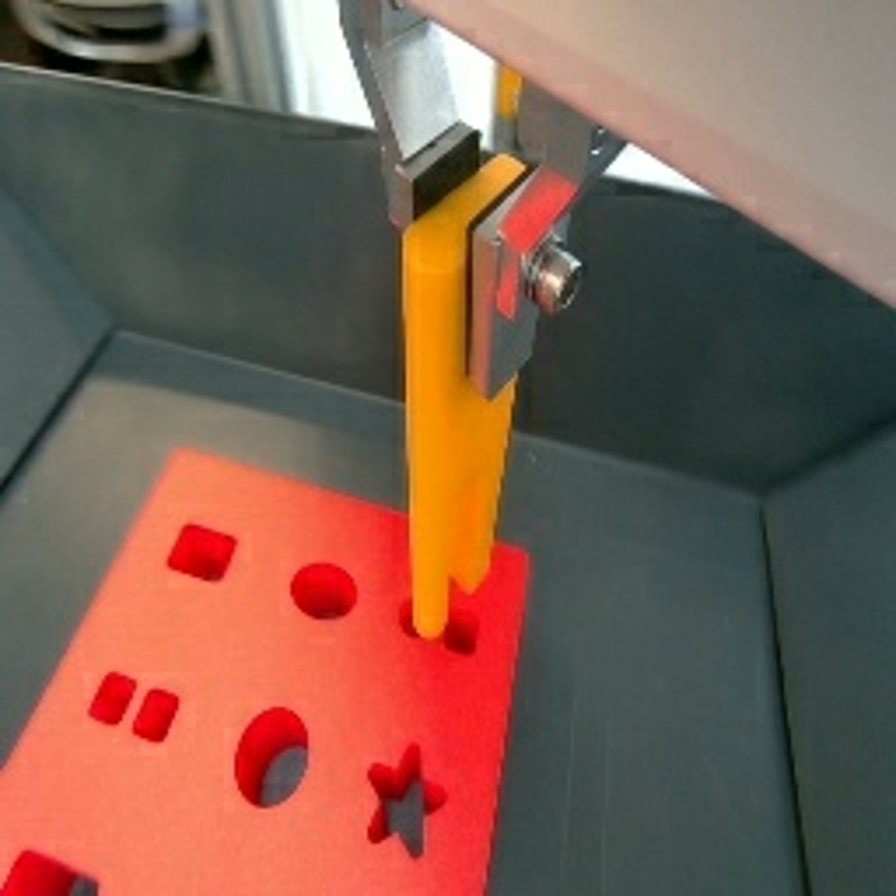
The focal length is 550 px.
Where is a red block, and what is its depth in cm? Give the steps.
Position in the image: (243, 701)
Edges: (62, 668), (506, 730)
Size in pixels = √((506 - 62)² + (730 - 668)²) = 448 px
Real size ≈ 22.9 cm
Distance from the camera = focal length · real size / size in pixels = 550 · 22.9 / 448 = 28.1 cm
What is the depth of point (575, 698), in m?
0.329
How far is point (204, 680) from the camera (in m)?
0.279
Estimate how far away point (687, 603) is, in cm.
36.0
